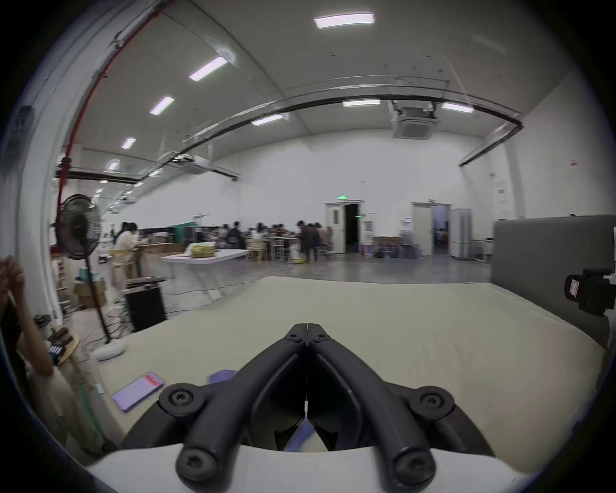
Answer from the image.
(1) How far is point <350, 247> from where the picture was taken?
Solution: 7.73 metres
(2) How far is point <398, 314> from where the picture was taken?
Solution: 0.77 metres
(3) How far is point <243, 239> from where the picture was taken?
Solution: 5.79 metres
